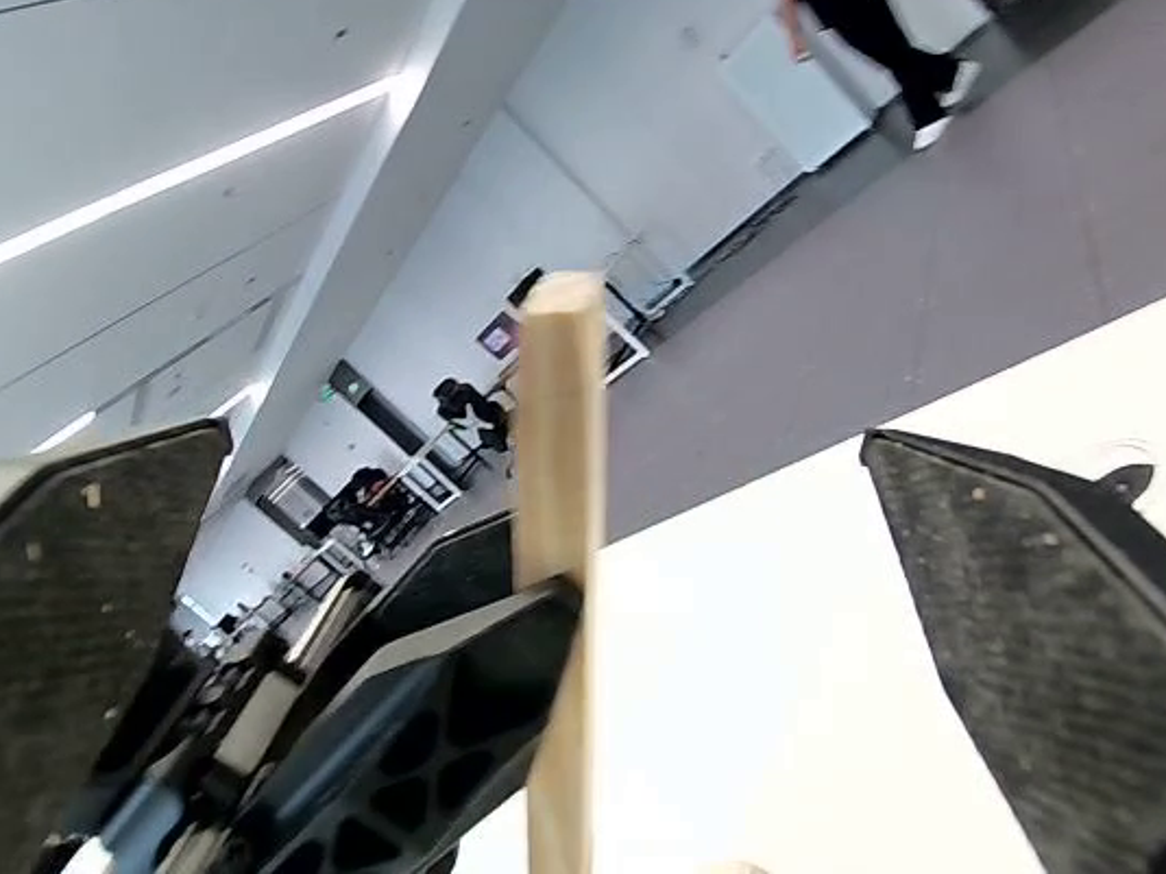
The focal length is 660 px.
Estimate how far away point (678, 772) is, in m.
0.406
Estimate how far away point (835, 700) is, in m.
0.353
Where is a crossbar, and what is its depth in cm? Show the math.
Position in the image: (559, 526)
Endpoints: (514, 572), (590, 573)
Apparent size = sqrt((590 - 514)^2 + (573 - 572)^2) = 76 px
Actual size: about 1.5 cm
Depth = focal length * actual size / apparent size = 660 * 1.5 / 76 = 13.0 cm
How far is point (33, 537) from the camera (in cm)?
6.1
